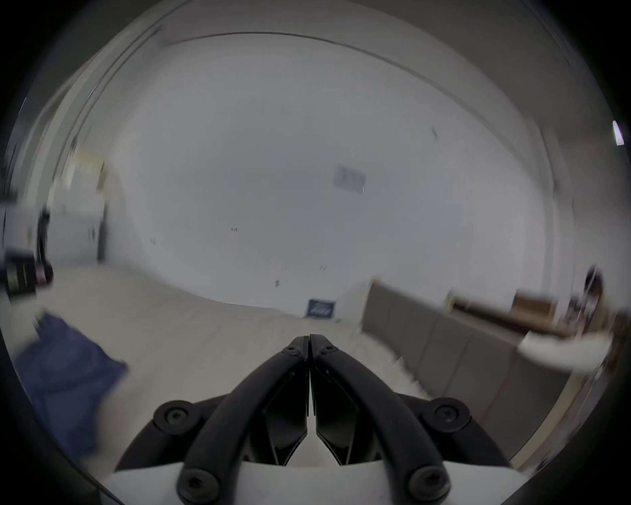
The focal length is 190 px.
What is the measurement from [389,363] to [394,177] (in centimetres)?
120.8

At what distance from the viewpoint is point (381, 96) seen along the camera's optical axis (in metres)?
1.240

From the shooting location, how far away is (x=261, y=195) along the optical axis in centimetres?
114.5

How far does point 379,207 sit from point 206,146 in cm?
130.2

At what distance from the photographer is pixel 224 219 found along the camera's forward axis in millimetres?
1117

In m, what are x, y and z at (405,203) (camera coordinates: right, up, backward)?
(0.665, 0.365, -1.275)

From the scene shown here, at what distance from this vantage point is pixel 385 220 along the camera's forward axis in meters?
1.256

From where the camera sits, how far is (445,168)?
1.323 metres

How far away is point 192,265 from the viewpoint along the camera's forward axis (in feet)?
3.588

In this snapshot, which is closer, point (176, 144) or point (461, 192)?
point (176, 144)

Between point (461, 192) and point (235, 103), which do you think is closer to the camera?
point (235, 103)

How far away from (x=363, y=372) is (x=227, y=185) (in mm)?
1296

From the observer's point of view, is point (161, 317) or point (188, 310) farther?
point (188, 310)

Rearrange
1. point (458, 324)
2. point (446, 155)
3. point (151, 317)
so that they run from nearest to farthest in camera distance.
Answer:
point (458, 324) → point (151, 317) → point (446, 155)

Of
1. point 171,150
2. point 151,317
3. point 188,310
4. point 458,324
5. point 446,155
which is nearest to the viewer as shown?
point 458,324

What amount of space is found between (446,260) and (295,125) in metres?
1.562

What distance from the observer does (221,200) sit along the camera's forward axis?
3.639 feet

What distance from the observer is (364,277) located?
1245 mm

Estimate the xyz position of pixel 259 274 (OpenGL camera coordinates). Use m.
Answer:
(-0.350, -0.137, -1.156)

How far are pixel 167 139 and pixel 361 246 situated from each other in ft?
5.588

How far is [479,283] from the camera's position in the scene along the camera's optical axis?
55.35 inches

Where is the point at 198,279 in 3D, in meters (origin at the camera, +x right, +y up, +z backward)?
(-0.774, -0.179, -1.100)

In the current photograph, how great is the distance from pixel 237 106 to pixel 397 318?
1.720 meters
